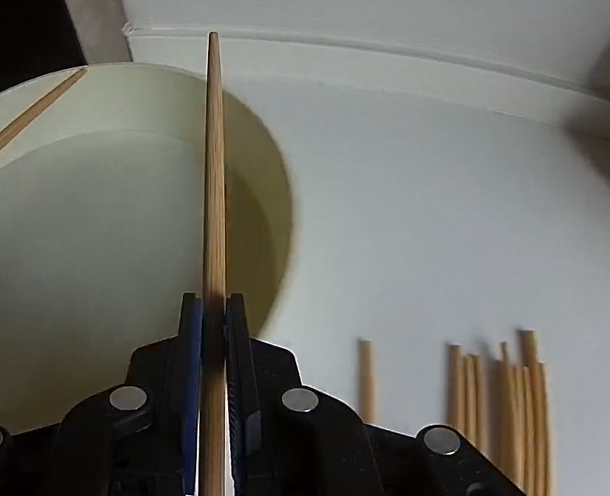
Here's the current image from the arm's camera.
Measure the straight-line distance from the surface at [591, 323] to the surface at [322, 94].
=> ~28.6 centimeters
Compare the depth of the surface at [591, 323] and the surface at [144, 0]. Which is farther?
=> The surface at [144, 0]
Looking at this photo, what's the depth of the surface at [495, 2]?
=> ~31.0 centimeters
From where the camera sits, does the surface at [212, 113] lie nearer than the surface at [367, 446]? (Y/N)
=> N
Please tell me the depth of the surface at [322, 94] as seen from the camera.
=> ~38.5 centimeters
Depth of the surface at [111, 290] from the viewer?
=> ~24.3 centimeters
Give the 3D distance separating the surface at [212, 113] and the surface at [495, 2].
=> ~28.2 centimeters
